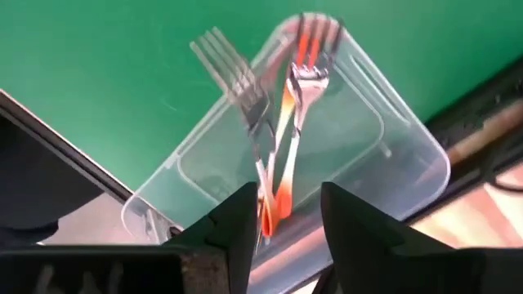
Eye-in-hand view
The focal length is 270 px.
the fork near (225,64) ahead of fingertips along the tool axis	0.135 m.
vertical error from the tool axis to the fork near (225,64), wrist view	0.044 m up.
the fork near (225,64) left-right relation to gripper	Left.
